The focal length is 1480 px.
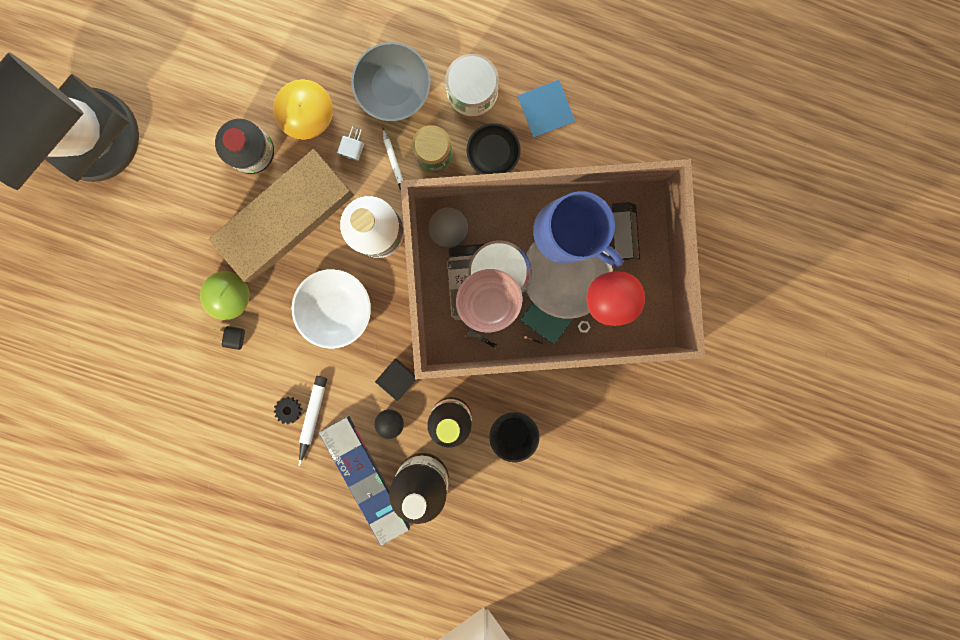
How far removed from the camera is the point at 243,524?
7.069ft

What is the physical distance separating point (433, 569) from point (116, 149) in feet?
2.48

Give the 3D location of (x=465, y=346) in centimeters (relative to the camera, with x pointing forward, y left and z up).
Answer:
(214.9, 2.1, -3.8)

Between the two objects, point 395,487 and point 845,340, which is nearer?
point 395,487

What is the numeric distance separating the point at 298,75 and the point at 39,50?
37.7 centimetres

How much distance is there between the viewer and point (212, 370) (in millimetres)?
2152

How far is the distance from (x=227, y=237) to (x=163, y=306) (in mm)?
166

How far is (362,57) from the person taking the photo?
2.11 meters

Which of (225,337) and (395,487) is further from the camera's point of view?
(225,337)

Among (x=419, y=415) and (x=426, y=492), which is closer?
(x=426, y=492)

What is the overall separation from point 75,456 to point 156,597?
237 millimetres

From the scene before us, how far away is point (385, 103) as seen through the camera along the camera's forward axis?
7.034 ft

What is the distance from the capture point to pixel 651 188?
2147 millimetres

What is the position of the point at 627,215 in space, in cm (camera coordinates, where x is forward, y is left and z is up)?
(207.1, -20.6, 14.6)

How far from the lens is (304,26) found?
2.15 meters

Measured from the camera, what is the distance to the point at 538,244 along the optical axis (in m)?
2.00

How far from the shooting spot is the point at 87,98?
199.8cm
